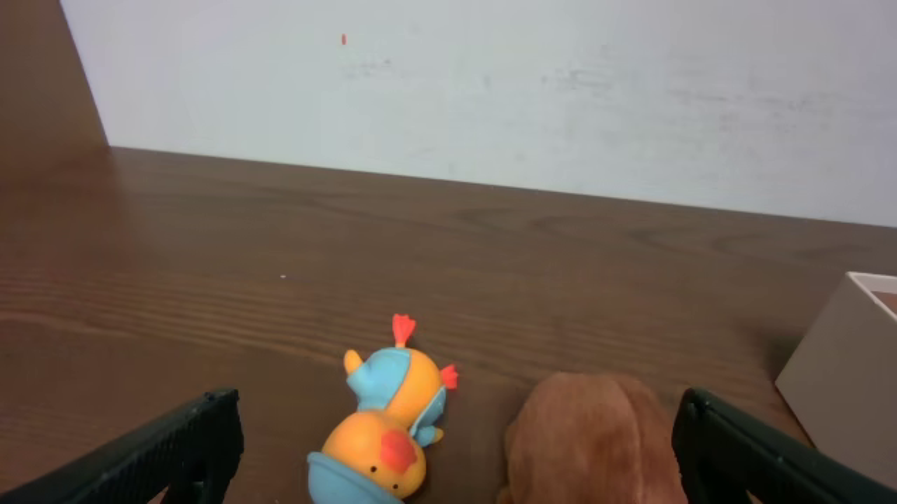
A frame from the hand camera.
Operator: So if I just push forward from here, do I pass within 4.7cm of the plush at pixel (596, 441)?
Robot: No.
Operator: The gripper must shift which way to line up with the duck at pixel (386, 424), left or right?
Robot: Left.
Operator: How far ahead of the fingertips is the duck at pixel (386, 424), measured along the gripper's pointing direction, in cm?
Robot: About 9.6cm.
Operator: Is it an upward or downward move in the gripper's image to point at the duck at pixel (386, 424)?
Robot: Down.
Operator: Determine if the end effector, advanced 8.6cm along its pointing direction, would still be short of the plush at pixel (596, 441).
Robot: No.
